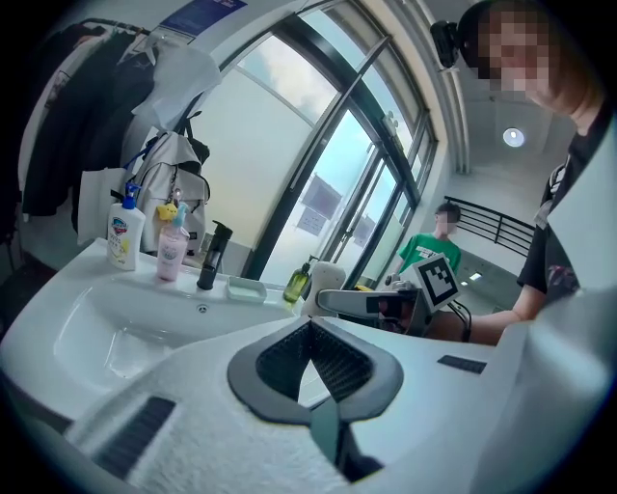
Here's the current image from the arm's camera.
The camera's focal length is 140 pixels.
### Does this frame include the soap dish?
yes

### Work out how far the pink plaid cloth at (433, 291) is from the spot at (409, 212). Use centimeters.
There isn't a pink plaid cloth in this view.

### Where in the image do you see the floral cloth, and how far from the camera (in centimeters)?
There isn't a floral cloth in this view.

